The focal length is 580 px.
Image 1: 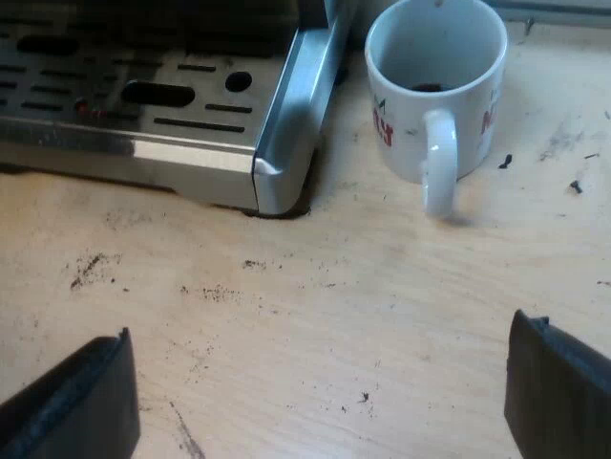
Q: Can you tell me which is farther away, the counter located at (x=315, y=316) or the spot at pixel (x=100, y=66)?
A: the spot at pixel (x=100, y=66)
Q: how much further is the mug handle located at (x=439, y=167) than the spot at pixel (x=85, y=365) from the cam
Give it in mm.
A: 239 mm
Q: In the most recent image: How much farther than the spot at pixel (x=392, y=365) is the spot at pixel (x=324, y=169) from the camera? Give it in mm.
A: 76 mm
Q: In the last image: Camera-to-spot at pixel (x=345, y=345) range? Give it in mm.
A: 372 mm
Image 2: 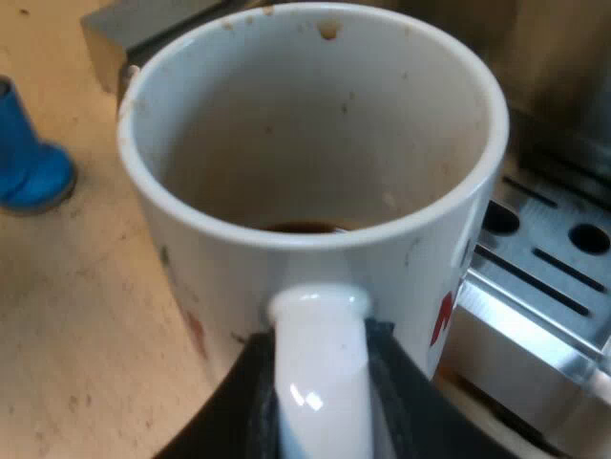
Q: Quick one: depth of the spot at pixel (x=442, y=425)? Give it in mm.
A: 74 mm
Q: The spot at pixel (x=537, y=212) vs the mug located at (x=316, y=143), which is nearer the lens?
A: the mug located at (x=316, y=143)
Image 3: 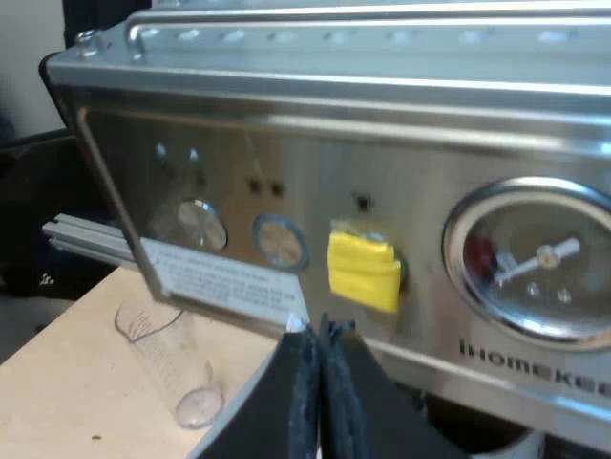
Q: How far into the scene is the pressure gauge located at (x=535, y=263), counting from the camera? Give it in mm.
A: 137 mm
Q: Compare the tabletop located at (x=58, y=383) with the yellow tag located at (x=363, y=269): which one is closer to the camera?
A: the yellow tag
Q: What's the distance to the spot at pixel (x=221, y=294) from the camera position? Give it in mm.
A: 207 mm
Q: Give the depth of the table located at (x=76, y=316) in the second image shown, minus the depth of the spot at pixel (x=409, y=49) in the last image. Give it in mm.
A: 160 mm
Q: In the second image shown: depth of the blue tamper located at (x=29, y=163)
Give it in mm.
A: 338 mm
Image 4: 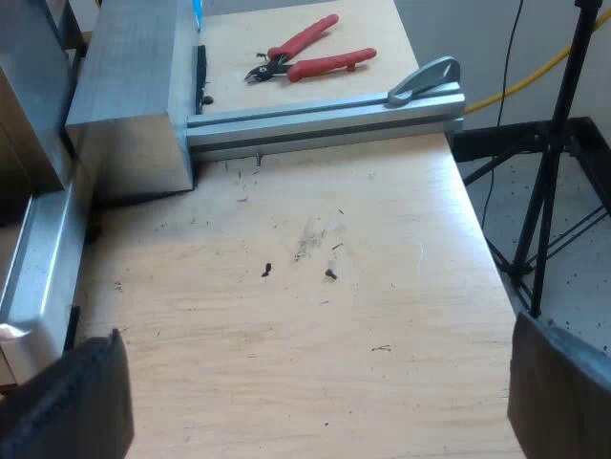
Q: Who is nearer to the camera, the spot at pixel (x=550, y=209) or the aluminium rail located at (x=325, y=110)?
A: the aluminium rail located at (x=325, y=110)
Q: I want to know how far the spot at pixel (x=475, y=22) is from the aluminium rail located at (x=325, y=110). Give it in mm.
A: 972 mm
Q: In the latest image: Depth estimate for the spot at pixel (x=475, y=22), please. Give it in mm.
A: 1341 mm
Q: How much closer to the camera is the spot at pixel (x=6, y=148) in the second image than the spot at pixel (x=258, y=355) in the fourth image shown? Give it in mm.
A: 63 mm
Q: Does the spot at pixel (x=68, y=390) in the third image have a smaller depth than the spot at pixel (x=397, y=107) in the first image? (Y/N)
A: N
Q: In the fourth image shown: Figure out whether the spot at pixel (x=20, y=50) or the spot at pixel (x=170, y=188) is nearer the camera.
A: the spot at pixel (x=20, y=50)
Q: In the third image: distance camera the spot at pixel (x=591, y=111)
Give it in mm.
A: 116 mm
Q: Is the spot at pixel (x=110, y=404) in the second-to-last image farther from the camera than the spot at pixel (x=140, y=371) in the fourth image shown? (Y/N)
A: Y
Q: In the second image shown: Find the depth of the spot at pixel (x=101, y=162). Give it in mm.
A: 387 mm
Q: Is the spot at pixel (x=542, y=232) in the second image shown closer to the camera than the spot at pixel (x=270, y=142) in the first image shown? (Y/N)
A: Y
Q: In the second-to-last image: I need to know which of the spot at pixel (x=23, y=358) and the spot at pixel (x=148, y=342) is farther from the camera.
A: the spot at pixel (x=23, y=358)
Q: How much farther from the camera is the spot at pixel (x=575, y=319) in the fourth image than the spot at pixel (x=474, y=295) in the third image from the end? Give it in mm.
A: 1074 mm
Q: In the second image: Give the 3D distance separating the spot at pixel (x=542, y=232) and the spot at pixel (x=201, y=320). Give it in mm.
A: 202 mm
